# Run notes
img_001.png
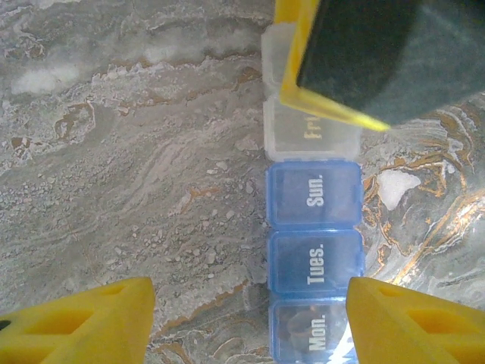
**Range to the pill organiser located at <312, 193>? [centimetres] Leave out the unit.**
12.4

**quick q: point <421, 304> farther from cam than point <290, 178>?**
no

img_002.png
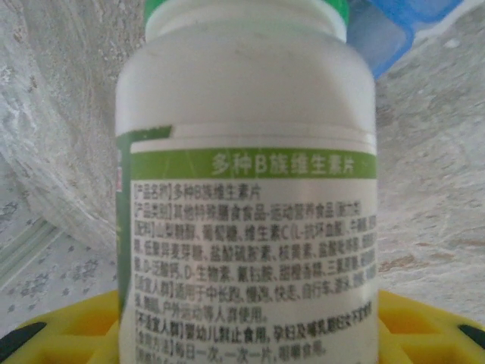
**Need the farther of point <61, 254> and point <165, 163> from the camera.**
point <61, 254>

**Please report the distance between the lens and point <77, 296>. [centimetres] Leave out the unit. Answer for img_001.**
7.6

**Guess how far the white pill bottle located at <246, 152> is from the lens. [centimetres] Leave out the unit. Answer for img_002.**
4.5

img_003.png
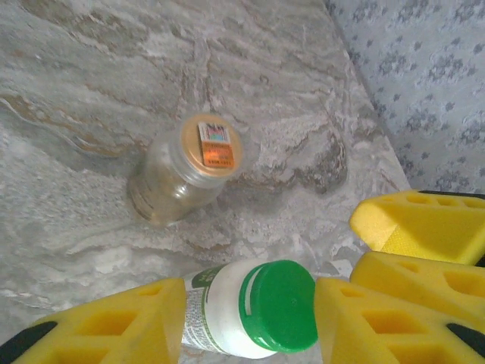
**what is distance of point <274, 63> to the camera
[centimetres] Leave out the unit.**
38.1

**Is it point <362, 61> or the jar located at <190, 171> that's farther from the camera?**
point <362, 61>

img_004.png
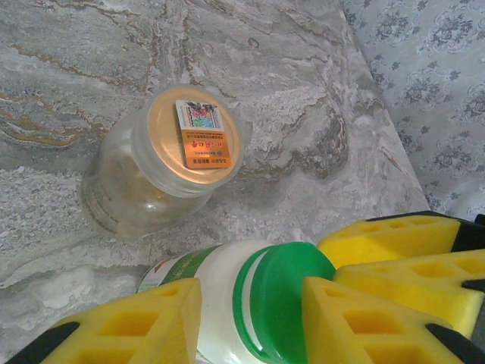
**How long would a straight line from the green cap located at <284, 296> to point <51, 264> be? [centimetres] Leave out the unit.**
12.2

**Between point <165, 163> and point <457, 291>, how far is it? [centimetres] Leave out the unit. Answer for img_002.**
16.1

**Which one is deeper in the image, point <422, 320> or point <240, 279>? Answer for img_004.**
point <240, 279>

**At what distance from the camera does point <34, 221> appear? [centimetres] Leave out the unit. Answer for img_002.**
57.7

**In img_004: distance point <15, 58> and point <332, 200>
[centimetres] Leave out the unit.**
26.8

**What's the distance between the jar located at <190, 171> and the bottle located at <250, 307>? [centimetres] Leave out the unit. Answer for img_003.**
7.0

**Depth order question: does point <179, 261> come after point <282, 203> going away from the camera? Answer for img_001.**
yes

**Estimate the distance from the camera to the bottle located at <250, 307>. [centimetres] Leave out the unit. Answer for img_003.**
12.8

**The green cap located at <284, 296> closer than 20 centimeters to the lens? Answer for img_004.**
yes

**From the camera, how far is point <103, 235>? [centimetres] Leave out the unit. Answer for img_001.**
14.5

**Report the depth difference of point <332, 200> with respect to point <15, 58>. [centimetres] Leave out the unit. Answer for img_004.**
13.4

